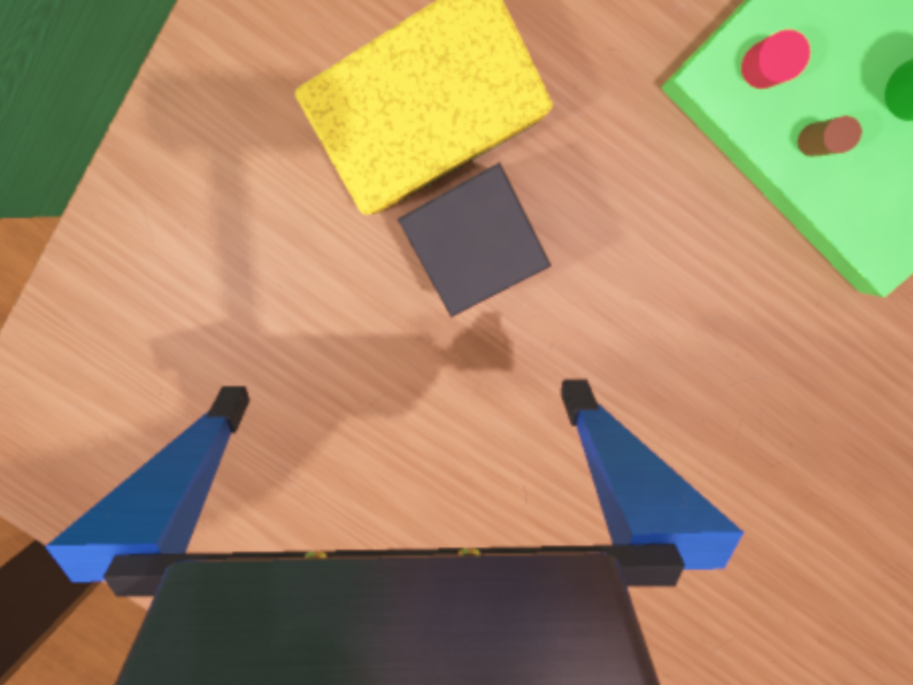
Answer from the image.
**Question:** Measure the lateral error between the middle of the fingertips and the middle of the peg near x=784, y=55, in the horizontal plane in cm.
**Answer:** About 18 cm

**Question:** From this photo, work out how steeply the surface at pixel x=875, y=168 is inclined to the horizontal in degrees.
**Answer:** About 0 degrees

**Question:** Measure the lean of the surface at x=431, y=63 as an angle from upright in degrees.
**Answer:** About 90 degrees

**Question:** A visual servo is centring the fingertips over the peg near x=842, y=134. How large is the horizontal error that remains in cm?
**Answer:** About 19 cm

